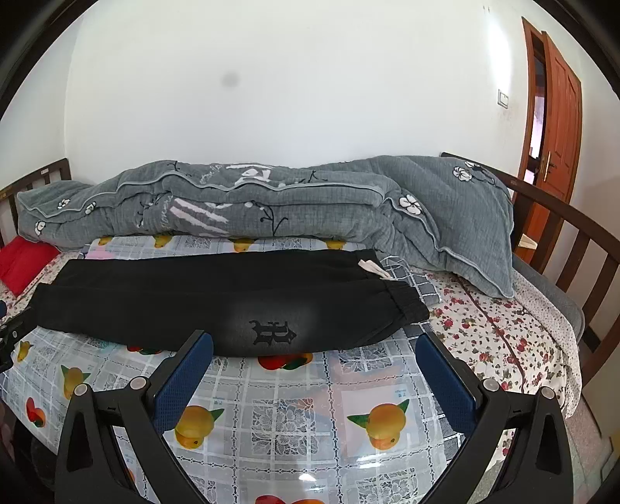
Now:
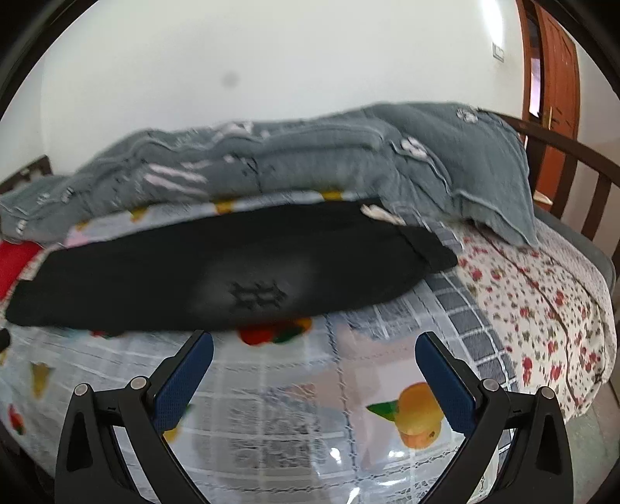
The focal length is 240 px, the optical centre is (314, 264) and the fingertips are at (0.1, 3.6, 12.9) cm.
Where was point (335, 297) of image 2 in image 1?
[332, 338]
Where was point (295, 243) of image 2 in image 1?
[303, 292]
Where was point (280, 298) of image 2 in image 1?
[290, 336]
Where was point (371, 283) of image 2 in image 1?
[358, 330]
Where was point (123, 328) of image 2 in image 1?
[157, 347]
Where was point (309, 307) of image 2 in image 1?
[312, 345]
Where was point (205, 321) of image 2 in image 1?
[233, 349]
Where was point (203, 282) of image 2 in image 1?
[229, 318]
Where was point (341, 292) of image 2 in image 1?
[336, 336]
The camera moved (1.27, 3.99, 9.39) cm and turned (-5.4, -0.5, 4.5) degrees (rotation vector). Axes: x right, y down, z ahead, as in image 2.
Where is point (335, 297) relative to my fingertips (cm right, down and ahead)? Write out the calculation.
In image 1: (332, 338)
Lens distortion: too large to triangulate
Depth ≈ 25.8 cm
Right of the camera = (x - centre x) * depth / focal length = (335 - 314) * 25.8 / 240 = 2.3 cm
Down from the camera = (y - centre y) * depth / focal length = (297 - 264) * 25.8 / 240 = 3.5 cm
From the fingertips = (right, down, depth) - fingertips = (2.3, 3.5, 25.8) - (0.1, 3.6, 12.9) = (2.2, -0.1, 12.9) cm
Between the fingers? no
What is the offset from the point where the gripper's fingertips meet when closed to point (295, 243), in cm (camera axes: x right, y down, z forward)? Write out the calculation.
In image 1: (303, 292)
Lens distortion: small
With the camera's turn undone = (303, 292) rotated by (5.4, 0.5, -4.5) degrees = (306, 270)
Shift in y = 270 - 243 = 27 px
Pixels from centre = 270 - 264 = 6 px
Depth = (focal length * move down - pixels from centre * move ahead) / shift = (240 * 3.99 - 6 * 9.39) / 27 = (957.6 - 56.34) / 27 = 901.26 / 27 = 33.4 cm
Right of the camera = (x - centre x) * depth / focal length = (295 - 314) * 33.4 / 240 = -2.6 cm
Down from the camera = (y - centre y) * depth / focal length = (243 - 264) * 33.4 / 240 = -2.9 cm
From the fingertips = (right, down, depth) - fingertips = (-2.6, -2.9, 33.4) - (0.1, 3.6, 12.9) = (-2.7, -6.5, 20.5) cm
Between the fingers? no
